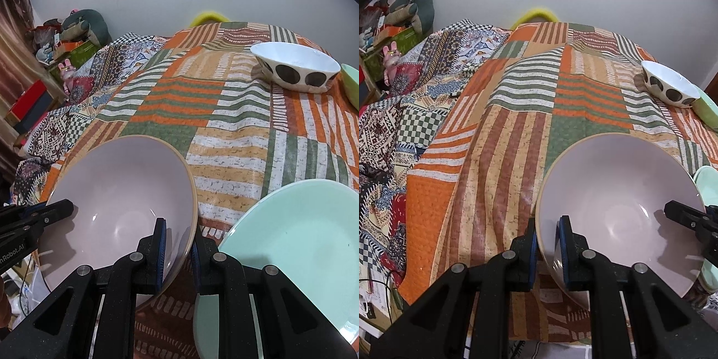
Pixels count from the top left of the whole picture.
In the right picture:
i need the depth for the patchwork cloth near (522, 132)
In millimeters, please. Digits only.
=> 189
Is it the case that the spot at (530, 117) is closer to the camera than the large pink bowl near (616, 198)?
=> no
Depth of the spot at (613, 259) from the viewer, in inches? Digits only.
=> 5.2
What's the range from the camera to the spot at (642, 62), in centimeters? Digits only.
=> 23.2
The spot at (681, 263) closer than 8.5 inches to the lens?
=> yes
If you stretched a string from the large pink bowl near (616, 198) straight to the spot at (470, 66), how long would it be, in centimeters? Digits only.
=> 57.2
